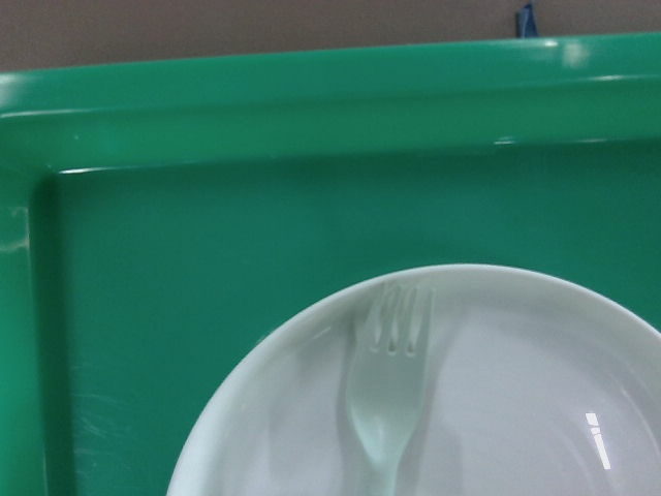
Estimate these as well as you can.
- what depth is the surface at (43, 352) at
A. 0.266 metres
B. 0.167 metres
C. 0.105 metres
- B.
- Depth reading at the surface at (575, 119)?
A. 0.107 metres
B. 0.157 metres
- B.
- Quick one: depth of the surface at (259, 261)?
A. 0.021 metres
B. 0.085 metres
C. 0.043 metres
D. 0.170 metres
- D.
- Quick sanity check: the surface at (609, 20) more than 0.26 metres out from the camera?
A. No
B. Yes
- A.
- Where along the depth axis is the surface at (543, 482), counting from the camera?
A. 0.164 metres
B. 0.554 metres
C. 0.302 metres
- A.
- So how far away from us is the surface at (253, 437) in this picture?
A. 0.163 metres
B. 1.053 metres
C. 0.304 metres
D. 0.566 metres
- A.
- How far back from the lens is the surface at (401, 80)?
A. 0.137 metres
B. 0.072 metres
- A.
